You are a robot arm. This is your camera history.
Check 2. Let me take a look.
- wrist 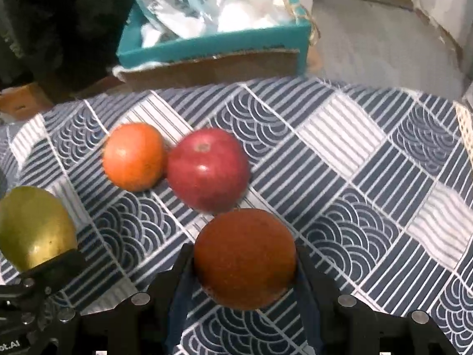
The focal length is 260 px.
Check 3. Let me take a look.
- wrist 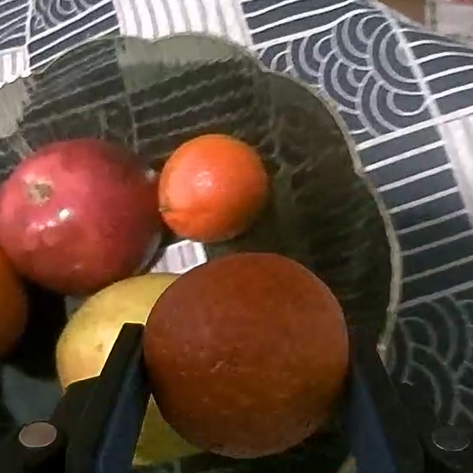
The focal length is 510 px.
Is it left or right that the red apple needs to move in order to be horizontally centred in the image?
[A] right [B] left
[A] right
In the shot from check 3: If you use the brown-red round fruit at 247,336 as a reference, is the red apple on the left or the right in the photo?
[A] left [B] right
[A] left
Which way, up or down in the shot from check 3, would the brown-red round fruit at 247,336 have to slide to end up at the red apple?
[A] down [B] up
[B] up
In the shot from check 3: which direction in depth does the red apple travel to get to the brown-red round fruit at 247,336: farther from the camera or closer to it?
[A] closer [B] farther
[A] closer
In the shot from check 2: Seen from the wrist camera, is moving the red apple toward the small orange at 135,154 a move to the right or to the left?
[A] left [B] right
[A] left
